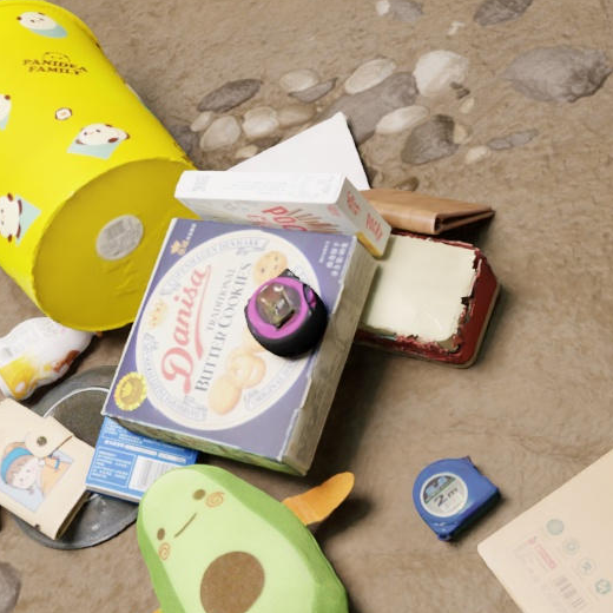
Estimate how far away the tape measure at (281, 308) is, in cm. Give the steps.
Edges: (258, 287), (317, 346)
Real size ~ 6.1 cm
Size in the image = sqrt((317 - 258)**2 + (346 - 287)**2) = 83 px
Focal length ~ 1080 px
Depth = focal length * real size / size in the image = 1080 * 6.1 / 83 = 79.4 cm
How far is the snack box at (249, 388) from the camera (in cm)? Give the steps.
Edges: (277, 228), (202, 451)
Real size ~ 18.6 cm
Size in the image = sqrt((277 - 202)**2 + (451 - 228)**2) = 235 px
Depth = focal length * real size / size in the image = 1080 * 18.6 / 235 = 85.5 cm
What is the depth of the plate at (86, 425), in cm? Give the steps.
Edges: (79, 372), (78, 550)
Real size ~ 15.8 cm
Size in the image = sqrt((79 - 78)**2 + (550 - 372)**2) = 178 px
Depth = focal length * real size / size in the image = 1080 * 15.8 / 178 = 95.9 cm
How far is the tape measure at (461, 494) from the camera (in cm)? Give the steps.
Edges: (422, 520), (478, 469)
Real size ~ 5.5 cm
Size in the image = sqrt((478 - 422)**2 + (520 - 469)**2) = 76 px
Depth = focal length * real size / size in the image = 1080 * 5.5 / 76 = 78.2 cm
